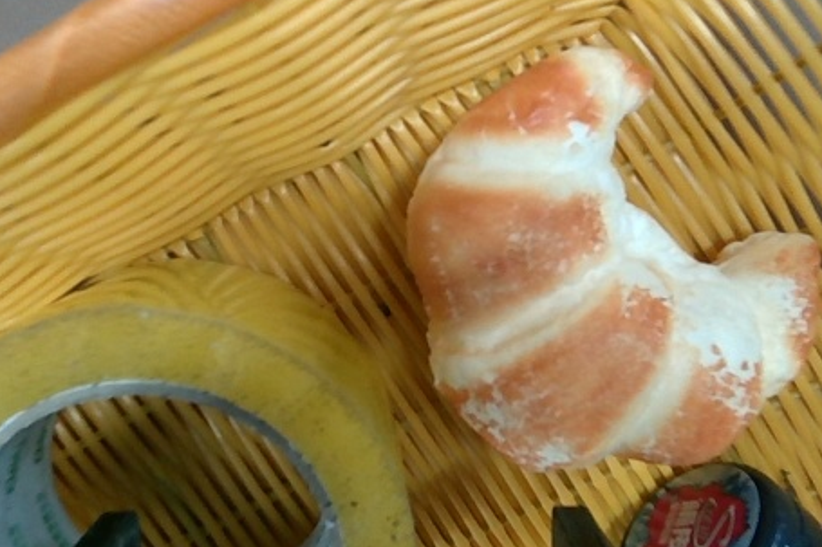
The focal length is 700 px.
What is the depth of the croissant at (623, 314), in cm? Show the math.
Real size: about 9.1 cm
Edge pixels: (449, 134), (738, 432)
Apparent size = sqrt((738 - 449)^2 + (432 - 134)^2) = 415 px
Depth = focal length * real size / apparent size = 700 * 9.1 / 415 = 15.3 cm
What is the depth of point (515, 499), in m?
0.198
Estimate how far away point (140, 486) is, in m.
0.195
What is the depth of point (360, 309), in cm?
19.0
